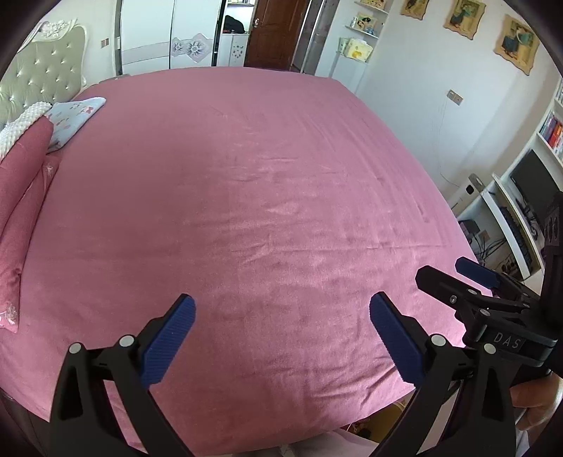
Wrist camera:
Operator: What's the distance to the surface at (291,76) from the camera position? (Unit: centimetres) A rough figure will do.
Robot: Roughly 123 cm from the viewpoint.
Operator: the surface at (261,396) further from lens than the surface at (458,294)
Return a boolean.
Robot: true
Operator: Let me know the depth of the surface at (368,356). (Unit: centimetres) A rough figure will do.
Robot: Roughly 37 cm from the viewpoint.
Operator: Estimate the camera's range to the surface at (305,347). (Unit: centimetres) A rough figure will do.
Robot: The camera is 36 cm from the surface at (305,347).
